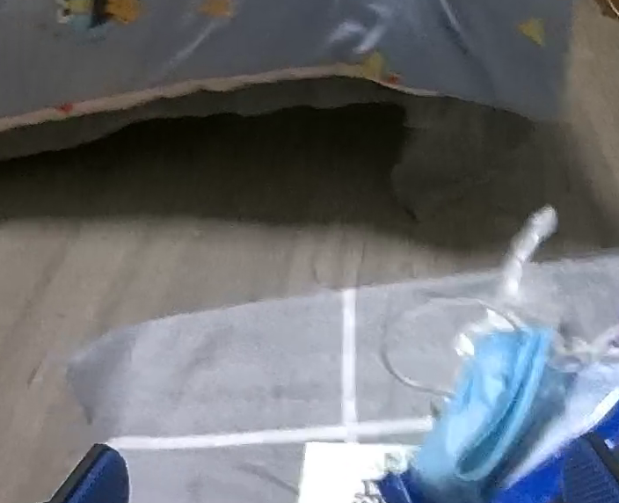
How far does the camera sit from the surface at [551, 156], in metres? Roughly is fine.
Approximately 0.83 metres.
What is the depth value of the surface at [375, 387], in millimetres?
Approximately 314 millimetres.
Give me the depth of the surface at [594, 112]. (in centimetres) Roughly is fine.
Approximately 92 centimetres.
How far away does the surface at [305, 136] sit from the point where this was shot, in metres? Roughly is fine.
Approximately 0.96 metres.
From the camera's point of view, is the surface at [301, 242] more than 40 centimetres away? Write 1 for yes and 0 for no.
1
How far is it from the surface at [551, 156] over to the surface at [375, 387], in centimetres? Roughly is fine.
Approximately 68 centimetres.
